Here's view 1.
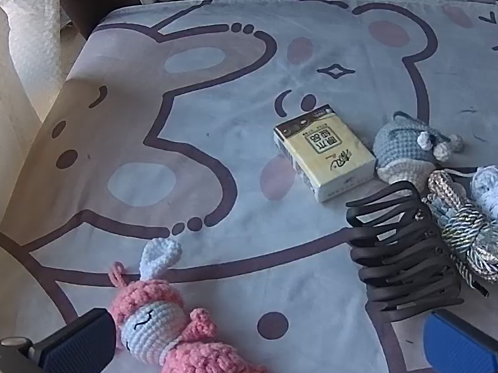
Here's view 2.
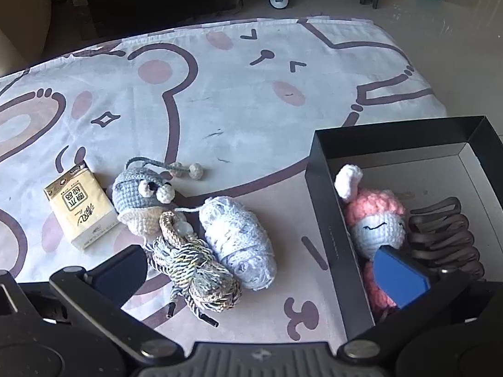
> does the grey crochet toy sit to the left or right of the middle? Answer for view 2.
left
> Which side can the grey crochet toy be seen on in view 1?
right
